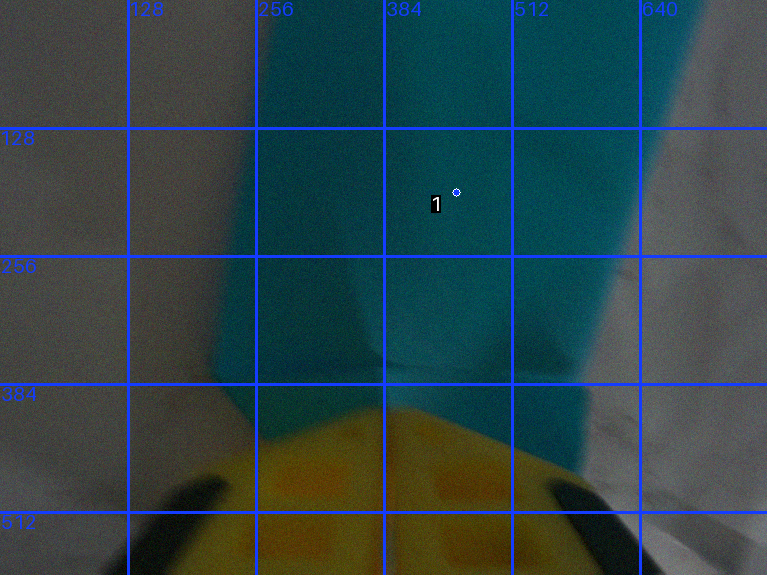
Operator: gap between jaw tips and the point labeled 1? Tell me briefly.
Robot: Approximately 0.049 m.
